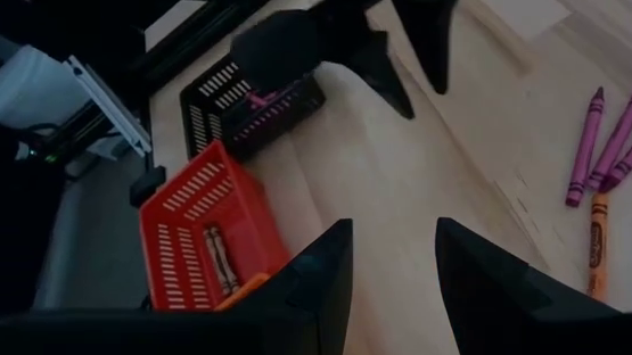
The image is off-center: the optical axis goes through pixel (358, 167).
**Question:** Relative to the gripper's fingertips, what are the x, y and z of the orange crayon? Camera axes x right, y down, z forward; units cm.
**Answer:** (14.3, 1.0, 12.7)

